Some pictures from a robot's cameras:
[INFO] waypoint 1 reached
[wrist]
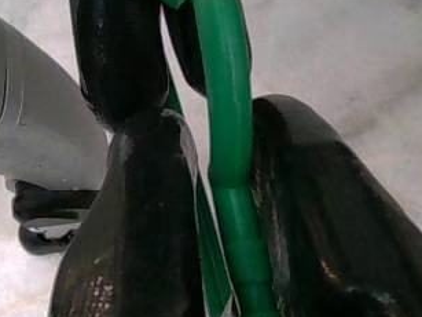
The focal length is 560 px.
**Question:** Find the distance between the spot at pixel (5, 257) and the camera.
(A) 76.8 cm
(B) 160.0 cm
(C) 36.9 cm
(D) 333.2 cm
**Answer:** (A) 76.8 cm

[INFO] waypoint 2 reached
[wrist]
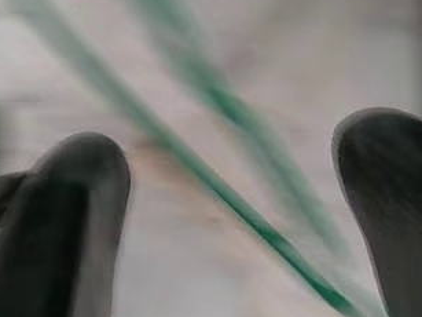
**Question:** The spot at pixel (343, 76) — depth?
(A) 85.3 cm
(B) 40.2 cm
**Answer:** (A) 85.3 cm

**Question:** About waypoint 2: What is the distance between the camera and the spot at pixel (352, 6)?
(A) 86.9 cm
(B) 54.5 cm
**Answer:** (A) 86.9 cm

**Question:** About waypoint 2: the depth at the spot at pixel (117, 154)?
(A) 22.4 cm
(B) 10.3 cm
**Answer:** (B) 10.3 cm

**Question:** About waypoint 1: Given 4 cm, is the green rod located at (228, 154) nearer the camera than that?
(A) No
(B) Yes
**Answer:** (A) No

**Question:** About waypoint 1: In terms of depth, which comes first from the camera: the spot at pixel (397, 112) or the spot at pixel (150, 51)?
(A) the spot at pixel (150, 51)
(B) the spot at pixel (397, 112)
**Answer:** (A) the spot at pixel (150, 51)

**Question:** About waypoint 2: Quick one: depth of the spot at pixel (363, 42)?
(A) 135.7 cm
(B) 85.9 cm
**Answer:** (B) 85.9 cm

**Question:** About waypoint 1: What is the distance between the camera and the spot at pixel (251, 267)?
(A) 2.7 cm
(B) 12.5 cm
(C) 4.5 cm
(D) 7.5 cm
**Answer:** (D) 7.5 cm

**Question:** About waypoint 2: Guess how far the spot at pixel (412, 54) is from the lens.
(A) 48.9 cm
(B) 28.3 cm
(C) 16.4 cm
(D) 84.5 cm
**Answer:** (D) 84.5 cm

